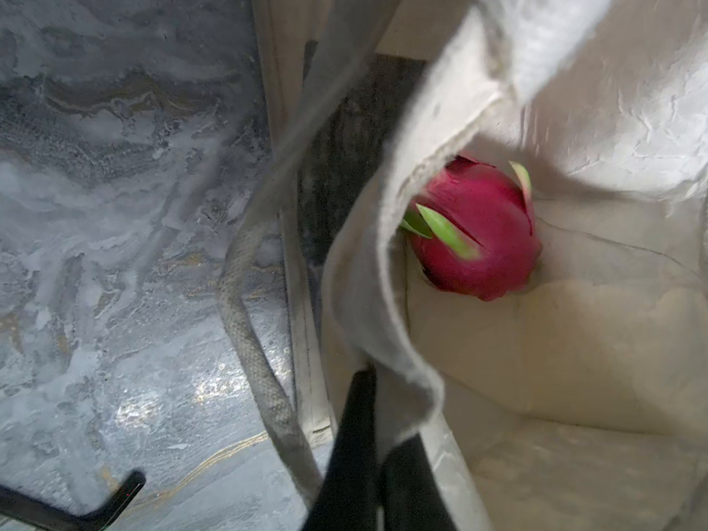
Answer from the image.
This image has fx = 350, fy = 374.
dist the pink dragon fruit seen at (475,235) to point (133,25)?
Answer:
23.9 cm
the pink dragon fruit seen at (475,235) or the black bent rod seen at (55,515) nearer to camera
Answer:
the pink dragon fruit
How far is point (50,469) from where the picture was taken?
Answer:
24.1 cm
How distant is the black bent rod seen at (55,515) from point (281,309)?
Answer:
17.1 cm
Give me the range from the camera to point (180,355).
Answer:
25.6 cm
